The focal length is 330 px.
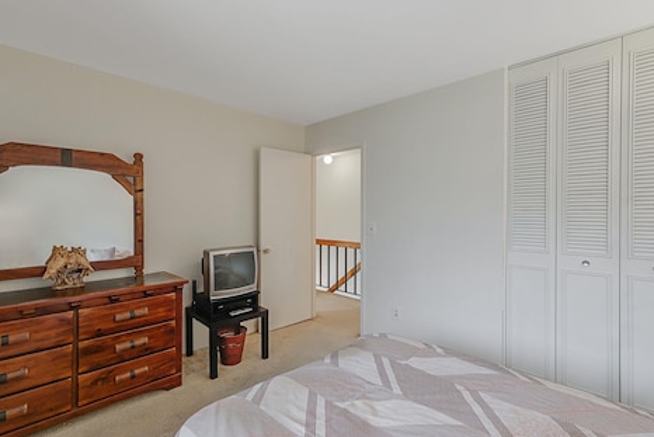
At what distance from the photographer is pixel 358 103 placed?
3.43 m

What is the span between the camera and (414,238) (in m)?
3.23

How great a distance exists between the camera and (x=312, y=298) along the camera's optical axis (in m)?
4.26

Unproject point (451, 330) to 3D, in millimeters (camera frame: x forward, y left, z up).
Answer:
(3005, -1044, -975)

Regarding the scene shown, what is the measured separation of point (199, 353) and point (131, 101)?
237 cm

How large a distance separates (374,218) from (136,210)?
7.42 ft

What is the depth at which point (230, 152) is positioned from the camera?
3406 millimetres

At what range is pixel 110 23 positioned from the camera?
1821 mm

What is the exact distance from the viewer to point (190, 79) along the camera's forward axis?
2.67m

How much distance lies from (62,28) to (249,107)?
1.78 meters

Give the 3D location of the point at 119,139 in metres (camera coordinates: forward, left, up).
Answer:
(2.56, 1.73, 0.65)

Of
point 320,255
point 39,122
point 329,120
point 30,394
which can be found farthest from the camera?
point 320,255

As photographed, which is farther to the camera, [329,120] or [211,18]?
[329,120]

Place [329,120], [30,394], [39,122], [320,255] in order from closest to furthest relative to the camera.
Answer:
[30,394] → [39,122] → [329,120] → [320,255]

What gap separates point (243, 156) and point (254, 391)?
2662 millimetres

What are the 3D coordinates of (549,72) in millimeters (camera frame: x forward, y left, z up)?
(2575, -1573, 1052)

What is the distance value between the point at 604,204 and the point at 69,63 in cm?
391

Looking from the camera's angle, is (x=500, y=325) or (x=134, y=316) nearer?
(x=134, y=316)

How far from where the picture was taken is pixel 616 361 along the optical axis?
2.37 metres

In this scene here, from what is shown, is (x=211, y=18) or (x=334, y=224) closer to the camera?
(x=211, y=18)

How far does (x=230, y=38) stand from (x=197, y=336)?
2661 millimetres

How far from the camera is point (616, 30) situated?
7.44 ft

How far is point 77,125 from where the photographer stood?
2329mm
